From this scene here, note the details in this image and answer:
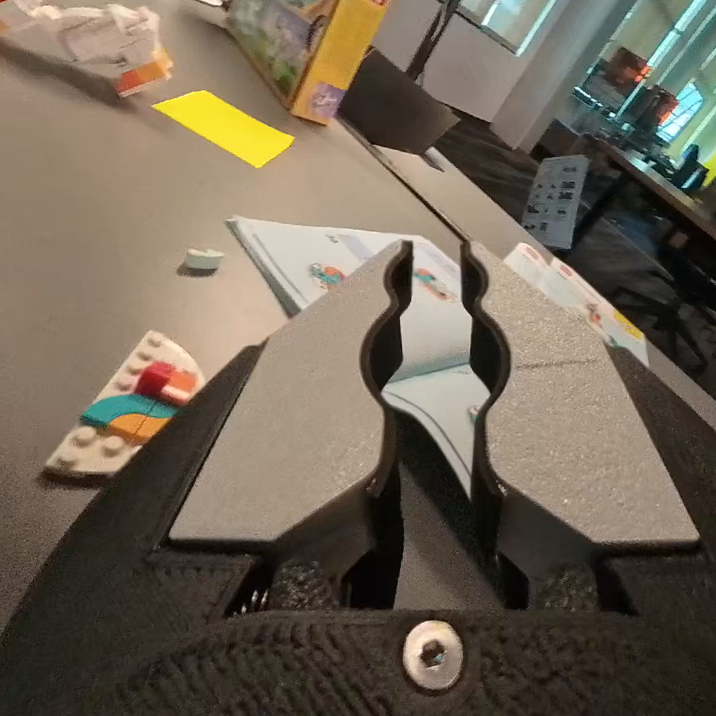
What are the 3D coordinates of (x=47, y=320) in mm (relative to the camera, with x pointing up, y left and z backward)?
(16, 104, -200)

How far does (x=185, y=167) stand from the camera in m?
0.317

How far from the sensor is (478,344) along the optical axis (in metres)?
0.104

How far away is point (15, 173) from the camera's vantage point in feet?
0.802

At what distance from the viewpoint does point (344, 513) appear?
7.3 cm

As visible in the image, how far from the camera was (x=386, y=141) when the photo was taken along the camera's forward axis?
0.565 metres

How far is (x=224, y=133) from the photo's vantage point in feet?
1.225

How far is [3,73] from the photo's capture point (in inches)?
11.65

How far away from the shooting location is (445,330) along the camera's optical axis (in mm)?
304

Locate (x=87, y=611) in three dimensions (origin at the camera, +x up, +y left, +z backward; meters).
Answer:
(-0.027, 0.028, -0.067)

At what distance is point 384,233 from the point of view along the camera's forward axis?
38.0cm

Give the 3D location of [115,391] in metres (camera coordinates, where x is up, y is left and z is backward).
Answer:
(-0.009, 0.076, -0.188)

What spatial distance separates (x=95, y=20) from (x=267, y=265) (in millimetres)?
186
